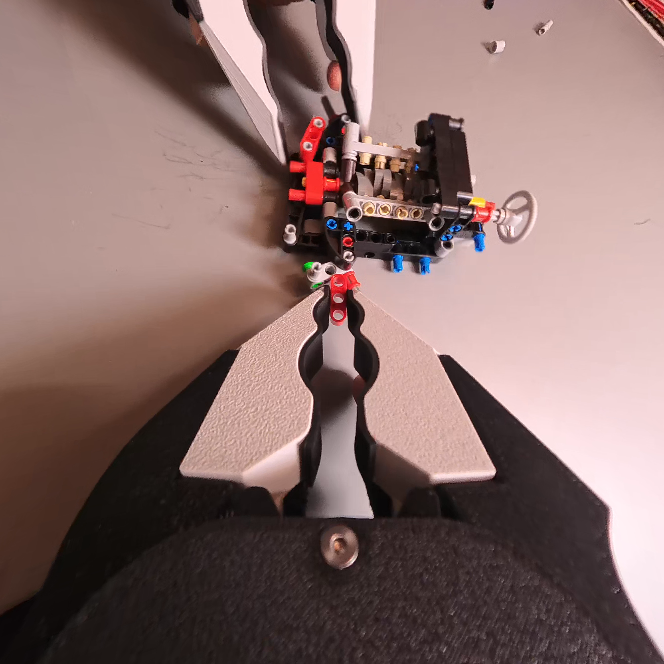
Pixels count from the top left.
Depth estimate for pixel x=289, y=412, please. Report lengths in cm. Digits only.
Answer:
7.7
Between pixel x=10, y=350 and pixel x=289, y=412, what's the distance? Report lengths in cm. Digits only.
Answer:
14.2
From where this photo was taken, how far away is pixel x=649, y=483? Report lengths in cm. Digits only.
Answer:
16.8
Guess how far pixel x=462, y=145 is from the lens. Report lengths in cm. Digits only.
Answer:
14.5
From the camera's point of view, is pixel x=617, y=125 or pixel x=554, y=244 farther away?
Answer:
pixel x=617, y=125
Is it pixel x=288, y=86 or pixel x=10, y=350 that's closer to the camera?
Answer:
pixel x=10, y=350
